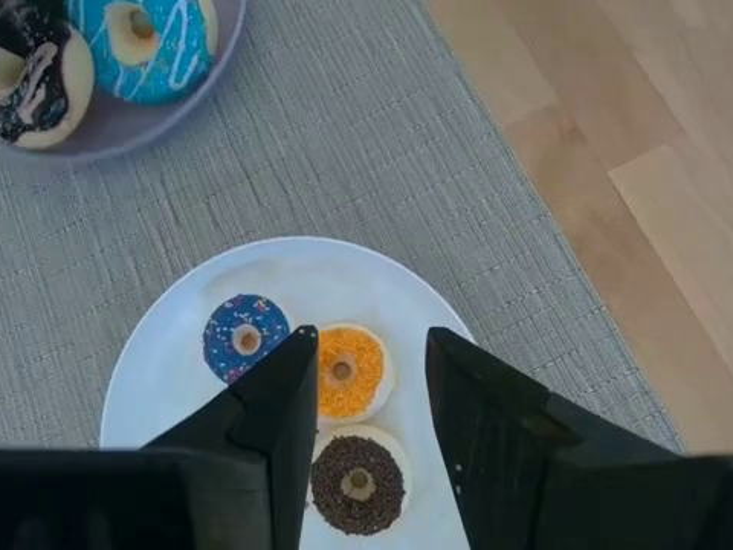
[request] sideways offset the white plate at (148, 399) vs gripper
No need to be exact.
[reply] Left 4 in.
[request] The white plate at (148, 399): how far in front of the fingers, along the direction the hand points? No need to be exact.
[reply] 5 in.
